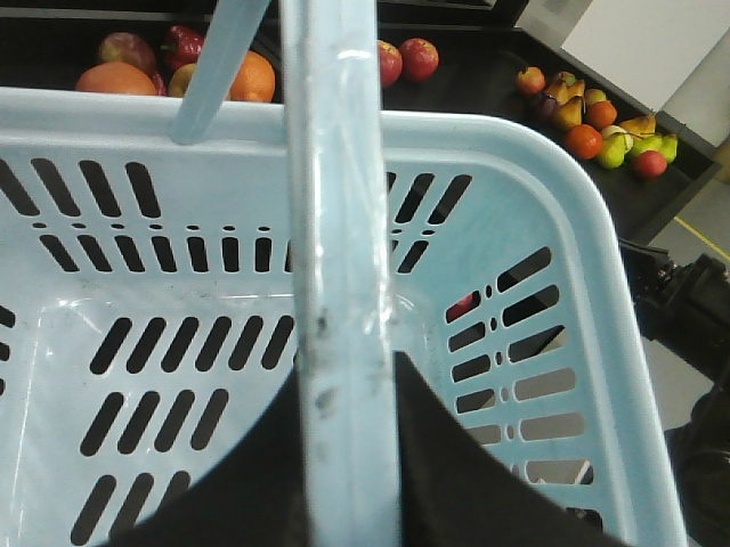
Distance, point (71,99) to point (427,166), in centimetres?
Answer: 13.2 cm
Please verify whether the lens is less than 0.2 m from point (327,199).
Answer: yes
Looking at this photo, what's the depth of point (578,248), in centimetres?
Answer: 21.5 cm
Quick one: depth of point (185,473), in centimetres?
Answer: 29.0 cm
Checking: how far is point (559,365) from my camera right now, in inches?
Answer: 8.7 in
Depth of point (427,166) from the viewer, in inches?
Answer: 9.0 in
